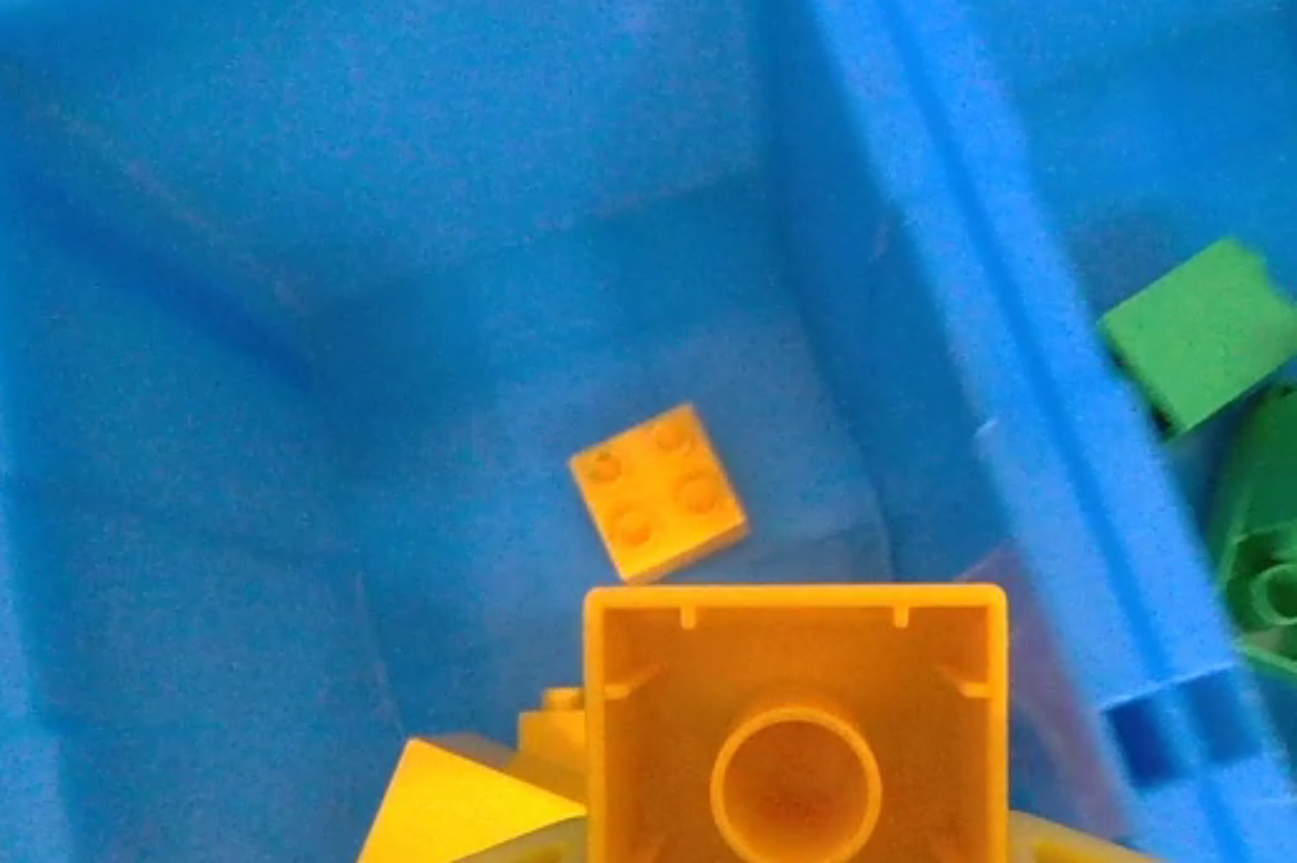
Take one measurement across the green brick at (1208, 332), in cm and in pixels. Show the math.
Real size ≈ 3.1 cm
Opposite edges: (1170, 274), (1246, 389)
Size in pixels = √((1246 - 1170)² + (389 - 274)²) = 138 px
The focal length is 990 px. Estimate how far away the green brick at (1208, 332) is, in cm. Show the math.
Distance from the camera = focal length × real size / size in pixels = 990 × 3.1 / 138 = 22.2 cm
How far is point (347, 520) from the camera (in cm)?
24.5
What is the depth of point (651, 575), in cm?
23.1
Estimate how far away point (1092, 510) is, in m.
0.132
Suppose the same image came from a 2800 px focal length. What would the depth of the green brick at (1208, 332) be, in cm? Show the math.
Distance from the camera = focal length × real size / size in pixels = 2800 × 3.1 / 138 = 62.9 cm
